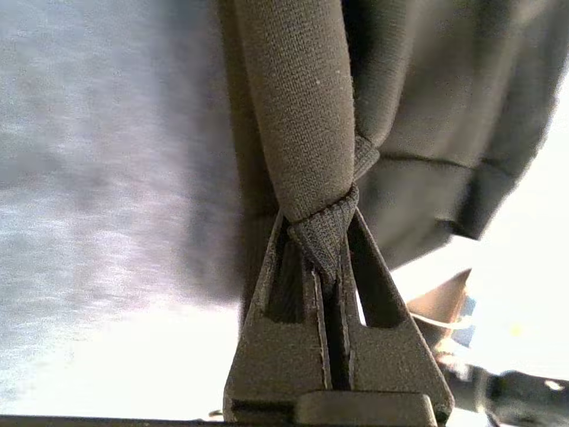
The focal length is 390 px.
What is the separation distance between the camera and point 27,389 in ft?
0.42

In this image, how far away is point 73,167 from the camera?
0.11m

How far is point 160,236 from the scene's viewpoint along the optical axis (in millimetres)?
129

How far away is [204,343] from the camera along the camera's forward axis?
0.16 metres

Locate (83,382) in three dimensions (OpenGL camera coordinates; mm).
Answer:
(-72, -61, -137)

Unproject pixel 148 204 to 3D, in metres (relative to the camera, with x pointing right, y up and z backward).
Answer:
(-0.044, 0.003, -0.124)

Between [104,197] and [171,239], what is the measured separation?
2.5 centimetres

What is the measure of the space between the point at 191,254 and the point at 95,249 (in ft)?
0.10

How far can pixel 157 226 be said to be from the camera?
5.04 inches

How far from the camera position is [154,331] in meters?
0.14

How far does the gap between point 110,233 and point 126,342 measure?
1.71 inches

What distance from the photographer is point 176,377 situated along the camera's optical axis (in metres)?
0.16

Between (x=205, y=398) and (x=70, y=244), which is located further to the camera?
(x=205, y=398)

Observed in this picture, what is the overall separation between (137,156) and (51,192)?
2.6 cm

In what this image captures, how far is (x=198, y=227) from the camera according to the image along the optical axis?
13.6cm

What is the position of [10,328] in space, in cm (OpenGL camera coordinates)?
(-8.6, -3.6, -11.9)

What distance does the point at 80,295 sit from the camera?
0.409 ft

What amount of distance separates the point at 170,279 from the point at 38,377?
0.177 feet

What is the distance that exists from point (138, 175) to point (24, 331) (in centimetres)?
6.2

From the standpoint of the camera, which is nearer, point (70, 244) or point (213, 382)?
point (70, 244)

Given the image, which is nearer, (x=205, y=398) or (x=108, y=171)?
(x=108, y=171)
